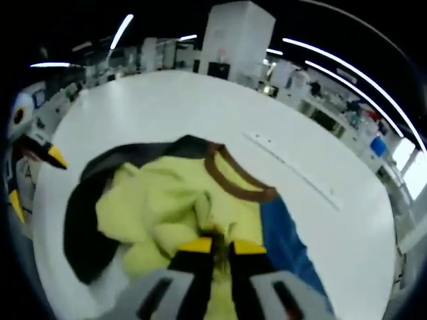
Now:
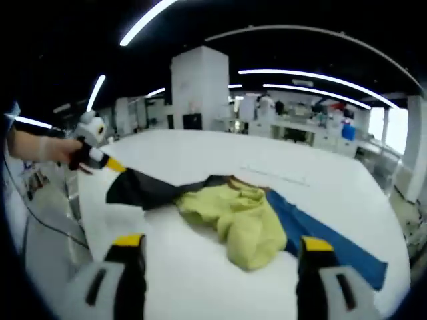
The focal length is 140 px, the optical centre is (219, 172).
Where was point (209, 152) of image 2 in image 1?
[213, 102]
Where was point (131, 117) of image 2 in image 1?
[157, 57]
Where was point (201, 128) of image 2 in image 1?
[227, 78]
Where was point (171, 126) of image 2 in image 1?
[195, 70]
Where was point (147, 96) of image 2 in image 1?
[179, 39]
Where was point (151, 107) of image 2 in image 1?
[180, 51]
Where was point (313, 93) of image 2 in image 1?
[353, 91]
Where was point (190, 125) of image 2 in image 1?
[215, 72]
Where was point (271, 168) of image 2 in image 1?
[291, 153]
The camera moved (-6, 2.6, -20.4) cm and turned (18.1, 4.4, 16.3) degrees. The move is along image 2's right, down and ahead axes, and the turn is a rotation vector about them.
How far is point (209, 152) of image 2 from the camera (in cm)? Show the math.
Match in image 1: (213, 102)
Lens distortion: too large to triangulate
Depth ≈ 74.8 cm
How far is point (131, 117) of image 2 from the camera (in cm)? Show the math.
Match in image 1: (157, 57)
Lens distortion: too large to triangulate
Depth ≈ 482.9 cm
